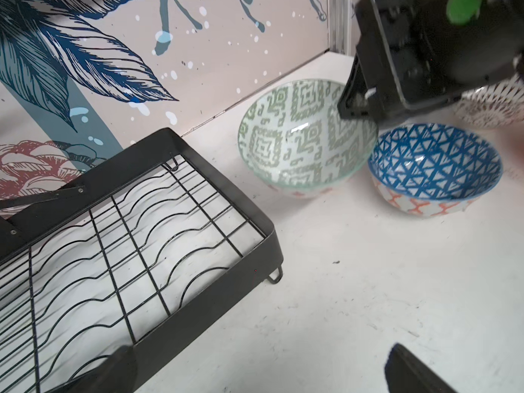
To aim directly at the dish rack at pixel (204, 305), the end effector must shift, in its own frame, down.
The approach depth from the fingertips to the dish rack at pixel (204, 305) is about 9.7 cm.
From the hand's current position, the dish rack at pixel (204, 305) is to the left.
